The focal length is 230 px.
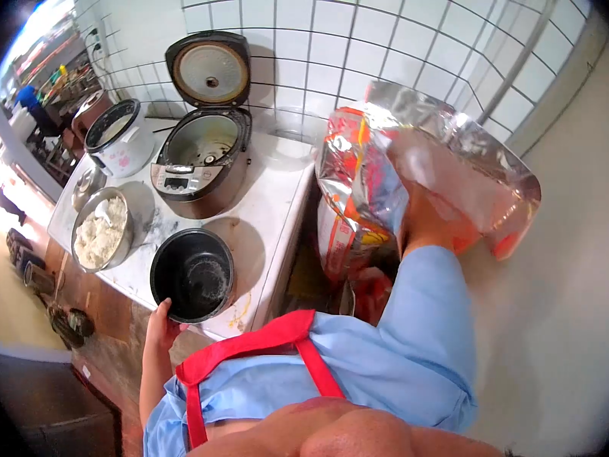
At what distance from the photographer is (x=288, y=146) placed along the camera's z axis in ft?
2.343

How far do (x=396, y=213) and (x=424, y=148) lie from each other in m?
0.334

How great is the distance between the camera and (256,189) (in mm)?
653

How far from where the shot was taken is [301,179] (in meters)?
0.686

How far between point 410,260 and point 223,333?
46.1 centimetres

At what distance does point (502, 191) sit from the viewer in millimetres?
291

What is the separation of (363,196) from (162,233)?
55.9cm

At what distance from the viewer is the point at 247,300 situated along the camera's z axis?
53.6 cm

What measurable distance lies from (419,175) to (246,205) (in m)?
0.466

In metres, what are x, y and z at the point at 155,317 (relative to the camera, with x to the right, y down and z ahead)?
(-0.302, 0.176, 0.376)

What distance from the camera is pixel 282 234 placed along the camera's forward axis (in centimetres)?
61.6

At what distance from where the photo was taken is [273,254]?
23.29 inches

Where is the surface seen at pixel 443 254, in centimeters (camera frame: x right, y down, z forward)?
(17.2, 3.2, 25.1)

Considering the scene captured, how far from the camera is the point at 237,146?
1.757 ft

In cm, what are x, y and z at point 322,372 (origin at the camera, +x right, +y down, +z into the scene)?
(1.5, 13.8, 19.4)

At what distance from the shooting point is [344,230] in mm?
708
